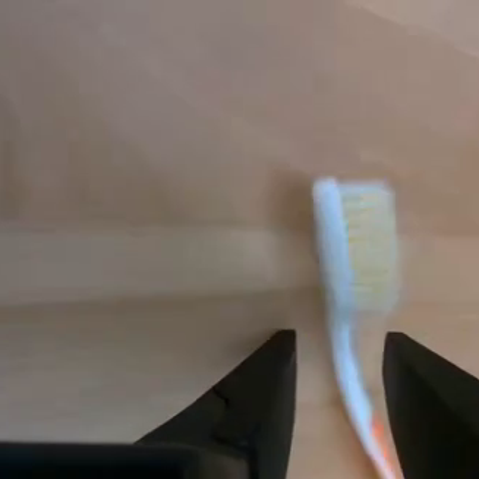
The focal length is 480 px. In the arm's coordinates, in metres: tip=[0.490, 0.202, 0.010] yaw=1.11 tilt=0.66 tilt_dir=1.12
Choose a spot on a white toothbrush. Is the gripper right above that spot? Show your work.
White toothbrush: at (352, 251)
Where the gripper would land: (313, 337)
Error right in the picture ≈ 0.012 m
Error up in the picture ≈ 0.019 m
Picture right, in the arm's axes = (cos(yaw), sin(yaw)) = (cos(1.11), sin(1.11)) = (0.445, 0.896)
Picture up, in the arm's axes = (-sin(yaw), cos(yaw)) = (-0.896, 0.445)
Move = error right × picture right + error up × picture up = 0.012 × (0.445, 0.896) + 0.019 × (-0.896, 0.445) = (-0.012, 0.019) m
New position = tip + move = (0.490, 0.202) + (-0.012, 0.019) = (0.478, 0.221) m
Distance to move = √((-0.012)² + 0.019²) = 0.022 m
Lined up (within 0.02 m)? 0.022 ≥ 0.02, so no
